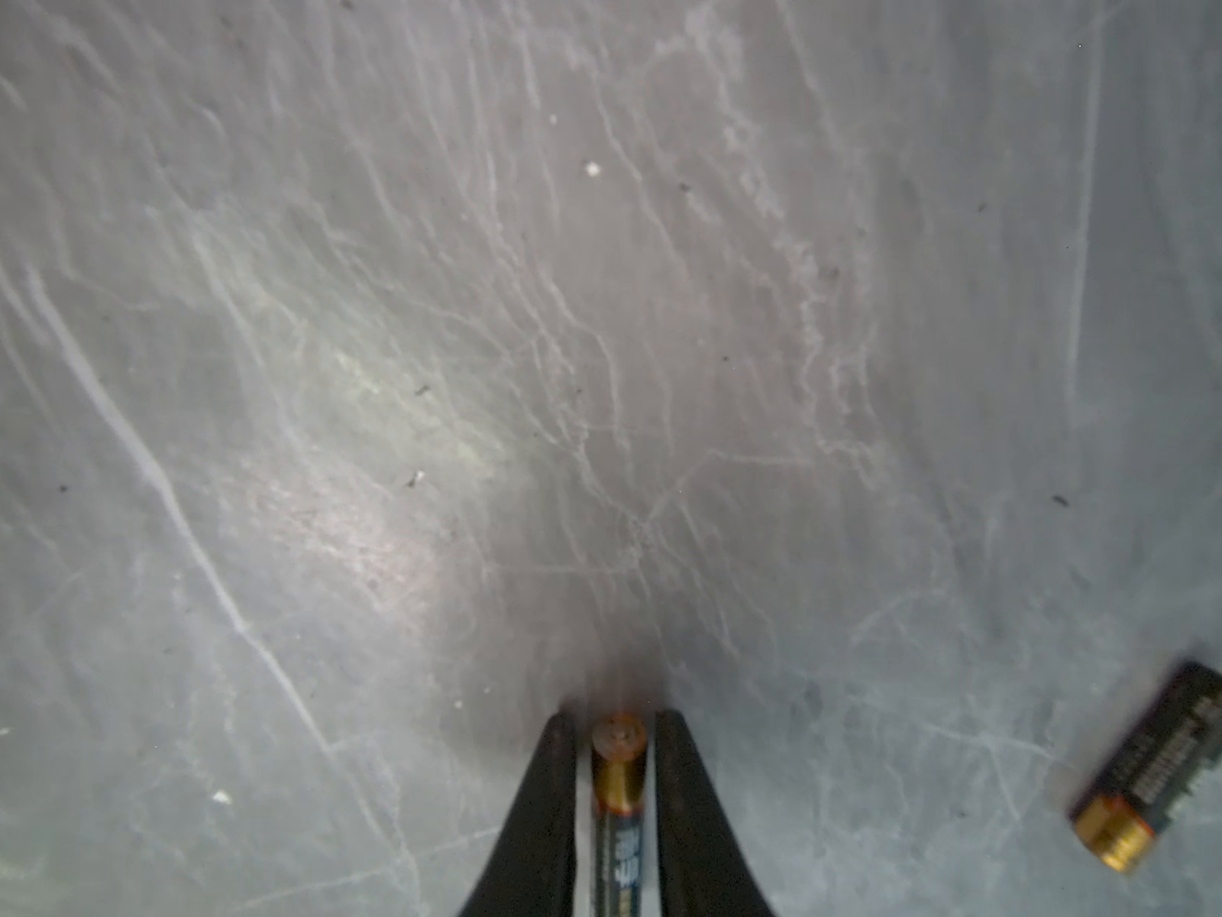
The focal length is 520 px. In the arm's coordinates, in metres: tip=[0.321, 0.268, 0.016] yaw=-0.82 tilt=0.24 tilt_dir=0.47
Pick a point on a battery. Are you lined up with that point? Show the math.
Battery: pixel (1204, 708)
Spot straight below the gripper: (619, 736)
Offset right in the image: about 0.115 m
Offset up in the image: about 0.000 m
Image right, in the arm's axes = (cos(yaw), sin(yaw)) = (cos(-0.82), sin(-0.82)) = (0.682, -0.731)
Image up, in the arm's axes = (-sin(yaw), cos(yaw)) = (0.731, 0.682)
Move = offset right * image right + offset up * image up = 0.115 * (0.682, -0.731) + 0.000 * (0.731, 0.682) = (0.078, -0.084) m
Goal = tip + move = (0.321, 0.268) + (0.078, -0.084) = (0.399, 0.184) m
Length of the move = sqrt(0.078^2 + (-0.084)^2) = 0.115 m
Lined up (within 0.02 m)? 0.115 >= 0.02, so no
